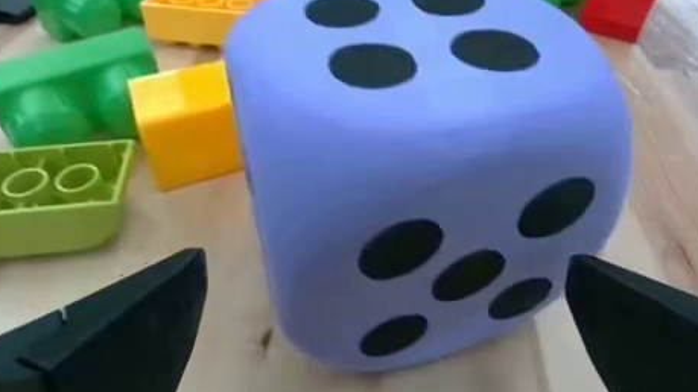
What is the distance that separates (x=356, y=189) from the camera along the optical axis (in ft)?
0.27

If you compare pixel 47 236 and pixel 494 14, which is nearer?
pixel 494 14

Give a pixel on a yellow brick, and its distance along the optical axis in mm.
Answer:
(184, 117), 163 mm

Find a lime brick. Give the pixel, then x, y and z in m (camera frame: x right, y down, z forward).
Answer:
[8, 193], at (-0.105, -0.001, 0.150)

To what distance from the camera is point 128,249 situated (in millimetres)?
164

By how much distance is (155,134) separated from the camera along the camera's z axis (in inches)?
6.37

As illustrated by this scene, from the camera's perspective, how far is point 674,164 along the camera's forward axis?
0.647ft

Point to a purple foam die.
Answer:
(426, 154)

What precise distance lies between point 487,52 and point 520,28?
0.046 ft

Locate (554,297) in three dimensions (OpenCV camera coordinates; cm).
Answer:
(5.2, 2.6, 12.7)

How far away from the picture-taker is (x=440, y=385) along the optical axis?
0.13 m

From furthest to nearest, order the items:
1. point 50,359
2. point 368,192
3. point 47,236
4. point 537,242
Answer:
point 47,236
point 537,242
point 368,192
point 50,359

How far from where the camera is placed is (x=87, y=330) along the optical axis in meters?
0.07

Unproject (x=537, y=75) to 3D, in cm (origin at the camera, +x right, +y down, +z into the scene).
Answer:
(3.5, -2.2, 9.1)

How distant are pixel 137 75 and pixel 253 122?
12.6 centimetres

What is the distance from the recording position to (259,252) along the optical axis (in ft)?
0.54

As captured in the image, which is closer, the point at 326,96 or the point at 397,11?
the point at 326,96

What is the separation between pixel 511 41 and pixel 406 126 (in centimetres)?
3.6

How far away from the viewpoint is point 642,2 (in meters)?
0.27

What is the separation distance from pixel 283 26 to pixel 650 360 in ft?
0.31
